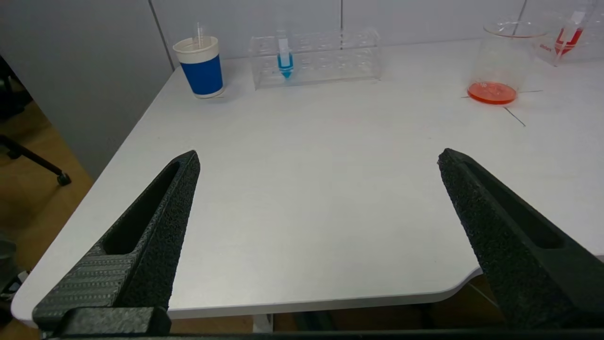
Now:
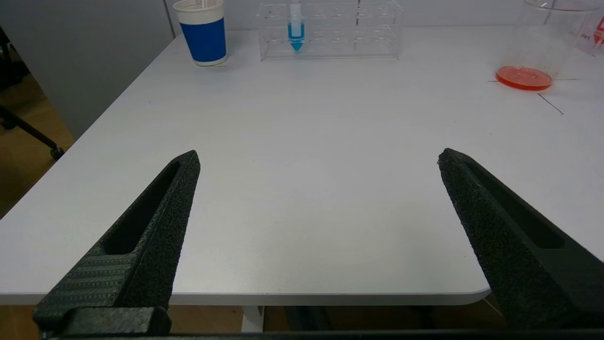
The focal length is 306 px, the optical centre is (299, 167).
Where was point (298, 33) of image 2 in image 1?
[287, 63]
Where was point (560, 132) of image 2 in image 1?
[522, 143]
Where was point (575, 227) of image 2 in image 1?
hidden
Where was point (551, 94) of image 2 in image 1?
[516, 107]
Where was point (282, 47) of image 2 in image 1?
[274, 76]
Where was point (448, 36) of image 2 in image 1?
[425, 53]
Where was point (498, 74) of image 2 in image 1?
[469, 91]
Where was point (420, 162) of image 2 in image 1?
[399, 179]
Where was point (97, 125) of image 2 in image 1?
[113, 162]
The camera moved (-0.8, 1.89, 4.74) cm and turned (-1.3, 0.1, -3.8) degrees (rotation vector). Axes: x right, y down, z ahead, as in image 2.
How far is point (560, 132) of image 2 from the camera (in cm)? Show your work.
In image 1: (522, 143)
Lens distortion: small
Without the rotation = (522, 143) rotated by (1.3, -0.1, 3.8) degrees = (523, 151)
Shift in x = 523 - 560 = -37 px
Pixels from centre = 523 - 299 = 224 px
Depth = (focal length * move right - pixels from centre * move ahead) / shift = (306 * (-0.8) - 224 * 4.74) / (-37) = (-244.8 - 1061.76) / (-37) = -1306.56 / (-37) = 35.3 cm
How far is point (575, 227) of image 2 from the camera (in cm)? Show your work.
In image 1: hidden, so can't triangulate
Depth by eye ≈ 24.5 cm
